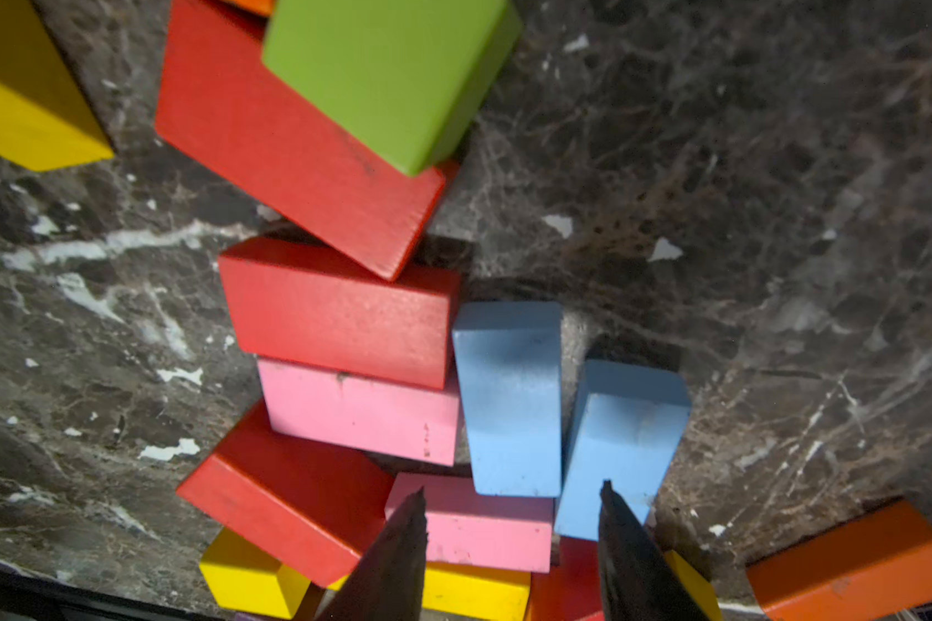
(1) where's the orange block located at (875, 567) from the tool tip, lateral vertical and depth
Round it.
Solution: right by 12 cm / down by 4 cm / forward by 1 cm
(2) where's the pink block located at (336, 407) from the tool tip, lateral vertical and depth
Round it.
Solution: left by 5 cm / up by 1 cm / forward by 2 cm
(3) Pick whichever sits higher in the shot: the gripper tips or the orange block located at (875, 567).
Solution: the gripper tips
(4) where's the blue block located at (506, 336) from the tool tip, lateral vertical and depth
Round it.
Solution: left by 0 cm / up by 4 cm / forward by 2 cm
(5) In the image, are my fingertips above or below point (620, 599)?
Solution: above
